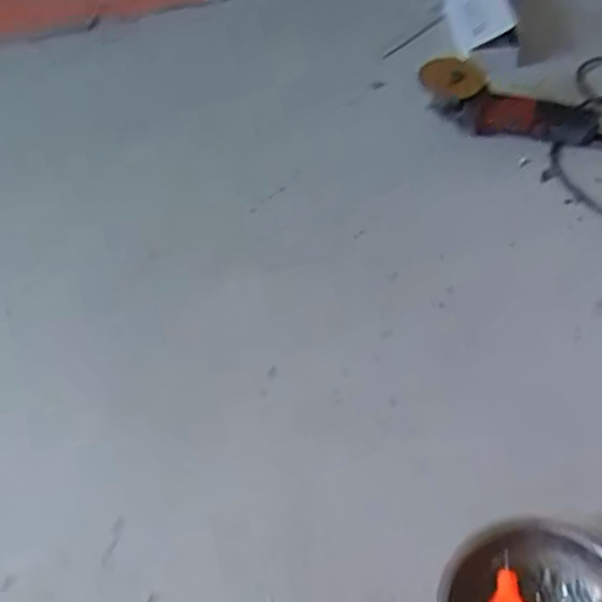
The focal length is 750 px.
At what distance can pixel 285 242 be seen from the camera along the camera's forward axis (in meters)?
1.097

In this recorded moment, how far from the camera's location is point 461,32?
1.356m

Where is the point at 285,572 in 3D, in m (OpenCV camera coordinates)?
(-0.016, 0.292, 0.802)

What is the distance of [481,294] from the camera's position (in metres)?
0.988

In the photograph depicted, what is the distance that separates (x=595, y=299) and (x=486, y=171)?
275 millimetres

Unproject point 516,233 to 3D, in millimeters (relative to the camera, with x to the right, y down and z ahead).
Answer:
(305, -96, 1055)

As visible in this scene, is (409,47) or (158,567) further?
(409,47)

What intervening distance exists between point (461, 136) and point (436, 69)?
11.8cm

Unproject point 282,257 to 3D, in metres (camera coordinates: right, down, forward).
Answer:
(-0.026, -0.061, 1.056)

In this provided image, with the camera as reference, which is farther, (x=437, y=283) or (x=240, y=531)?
(x=437, y=283)

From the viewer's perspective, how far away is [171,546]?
0.813m

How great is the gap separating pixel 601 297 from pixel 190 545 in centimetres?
59.1

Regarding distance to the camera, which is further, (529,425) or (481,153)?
(481,153)

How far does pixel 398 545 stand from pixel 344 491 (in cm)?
8.5

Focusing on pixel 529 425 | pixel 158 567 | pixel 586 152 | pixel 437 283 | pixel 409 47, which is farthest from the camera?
pixel 409 47

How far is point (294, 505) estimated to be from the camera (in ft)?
2.766

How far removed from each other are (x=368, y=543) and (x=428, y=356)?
0.238m

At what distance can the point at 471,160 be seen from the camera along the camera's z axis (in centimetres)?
113.8

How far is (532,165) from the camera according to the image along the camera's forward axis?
114.4cm

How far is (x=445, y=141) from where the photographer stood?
3.842ft

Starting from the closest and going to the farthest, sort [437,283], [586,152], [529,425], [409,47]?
[529,425] < [437,283] < [586,152] < [409,47]

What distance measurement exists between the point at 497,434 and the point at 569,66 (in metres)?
0.793

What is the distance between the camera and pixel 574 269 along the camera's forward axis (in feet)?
3.263
